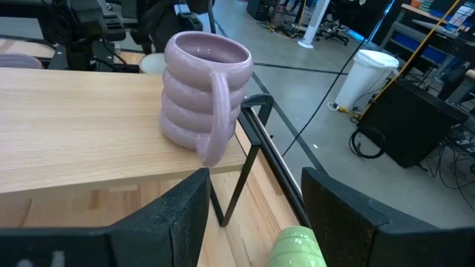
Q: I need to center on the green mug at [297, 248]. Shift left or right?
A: Right.
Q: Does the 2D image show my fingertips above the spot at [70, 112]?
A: No.
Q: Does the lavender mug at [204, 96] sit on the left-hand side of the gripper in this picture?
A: Yes.
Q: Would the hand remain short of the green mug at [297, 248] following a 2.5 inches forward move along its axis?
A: Yes.
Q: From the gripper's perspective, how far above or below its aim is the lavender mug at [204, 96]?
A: Up 0.5 inches.
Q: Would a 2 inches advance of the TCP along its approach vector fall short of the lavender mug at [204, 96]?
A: Yes.
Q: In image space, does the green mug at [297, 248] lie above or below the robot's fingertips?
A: Below.
